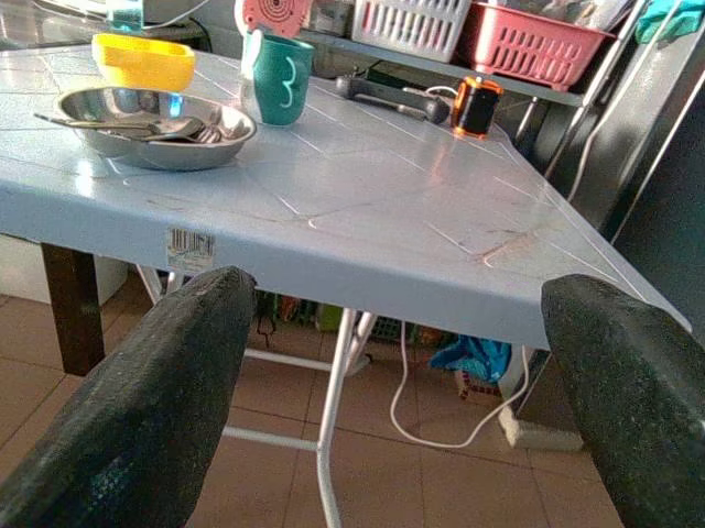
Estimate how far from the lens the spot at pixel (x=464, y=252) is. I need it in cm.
About 35.5 centimetres
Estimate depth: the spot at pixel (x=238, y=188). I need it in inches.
About 14.4 inches
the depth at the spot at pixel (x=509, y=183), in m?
About 0.567 metres
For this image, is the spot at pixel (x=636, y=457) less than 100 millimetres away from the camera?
Yes
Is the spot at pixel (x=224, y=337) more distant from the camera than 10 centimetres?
No
